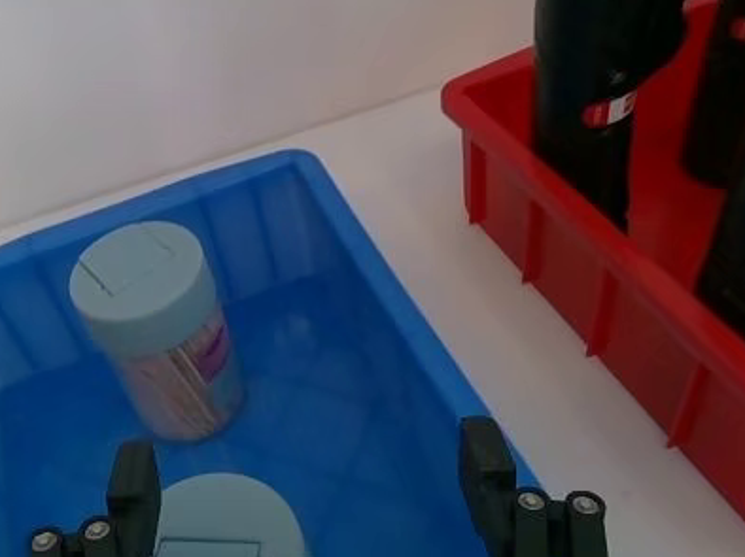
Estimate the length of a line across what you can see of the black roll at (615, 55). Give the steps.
Real size ~ 4.3 cm
Opposite edges: (535, 42), (662, 63)
Size in the image = sqrt((662 - 535)**2 + (63 - 42)**2) = 129 px
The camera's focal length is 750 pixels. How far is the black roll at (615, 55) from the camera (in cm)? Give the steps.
Depth = focal length * real size / size in the image = 750 * 4.3 / 129 = 25.0 cm
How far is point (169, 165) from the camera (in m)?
0.42
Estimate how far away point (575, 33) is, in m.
0.25
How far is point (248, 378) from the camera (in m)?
0.32
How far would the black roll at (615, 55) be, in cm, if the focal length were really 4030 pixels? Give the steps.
Depth = focal length * real size / size in the image = 4030 * 4.3 / 129 = 134.3 cm
